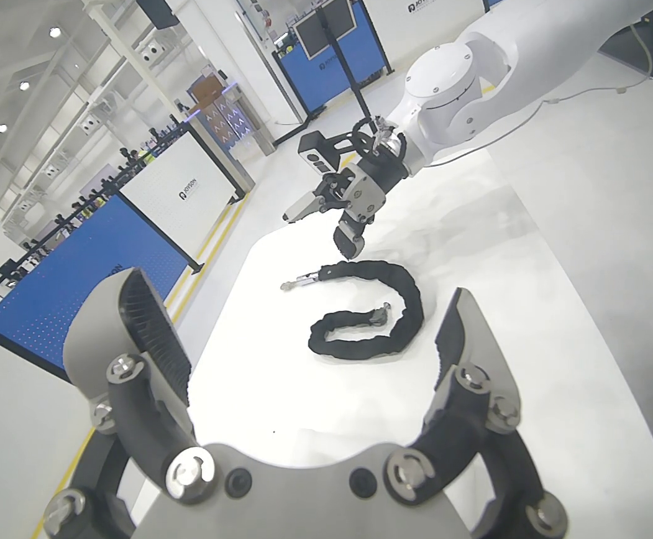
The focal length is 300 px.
At what distance from the camera does the spot at (43, 411) appear?

The spot at (43, 411) is at a depth of 1.70 metres.

What depth would a depth sensor at the camera report for the spot at (330, 200)?

Along the camera's viewing axis, the spot at (330, 200) is 0.38 metres out.

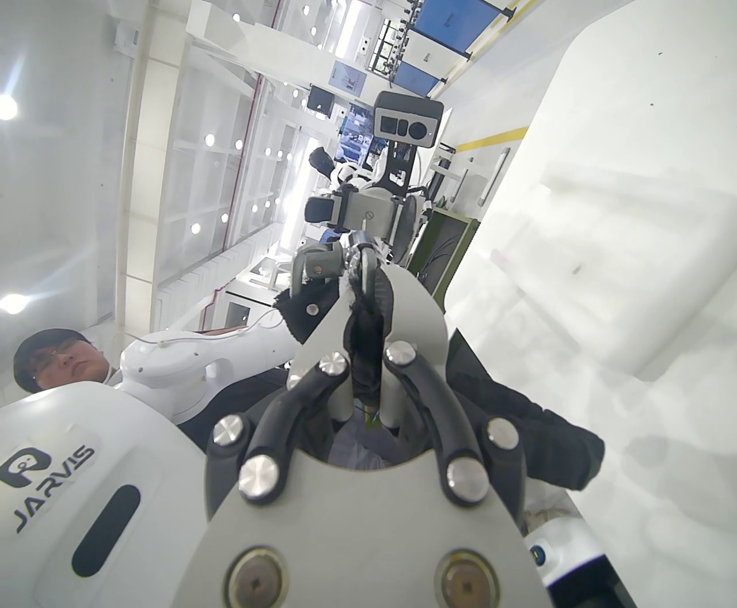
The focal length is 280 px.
At what distance from the camera does the spot at (478, 292) appear?

The spot at (478, 292) is at a depth of 0.53 metres.

What depth would a depth sensor at the camera report for the spot at (522, 340)?

Along the camera's viewing axis, the spot at (522, 340) is 0.39 metres out.

